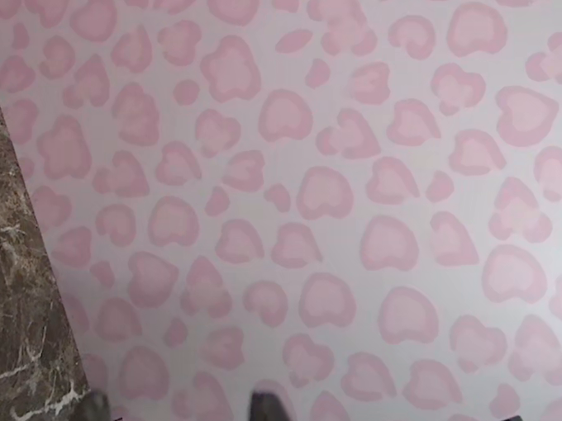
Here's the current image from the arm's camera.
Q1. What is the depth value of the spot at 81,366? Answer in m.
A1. That's 0.707 meters.

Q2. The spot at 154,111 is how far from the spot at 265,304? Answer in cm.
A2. My estimate is 28.6 centimeters.

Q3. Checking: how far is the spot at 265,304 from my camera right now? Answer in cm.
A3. About 77.2 centimeters from the camera.

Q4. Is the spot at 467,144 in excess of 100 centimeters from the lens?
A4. Nope

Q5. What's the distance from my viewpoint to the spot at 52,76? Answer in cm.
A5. I'd estimate 74.7 centimeters.

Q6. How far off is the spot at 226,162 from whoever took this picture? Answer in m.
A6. The camera is 0.760 meters from the spot at 226,162.

